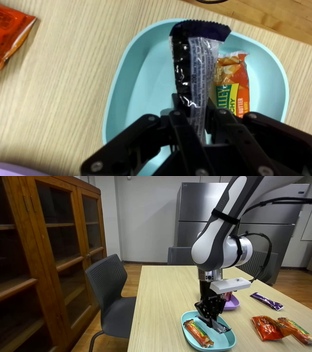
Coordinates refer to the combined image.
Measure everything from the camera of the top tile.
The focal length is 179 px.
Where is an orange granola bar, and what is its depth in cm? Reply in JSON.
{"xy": [231, 85], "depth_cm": 19.1}
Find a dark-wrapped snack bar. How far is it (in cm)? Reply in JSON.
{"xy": [198, 65], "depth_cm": 14.2}
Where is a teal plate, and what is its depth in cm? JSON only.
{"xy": [148, 78], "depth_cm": 21.9}
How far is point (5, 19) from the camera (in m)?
0.184
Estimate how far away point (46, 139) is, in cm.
22.0
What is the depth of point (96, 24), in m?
0.213
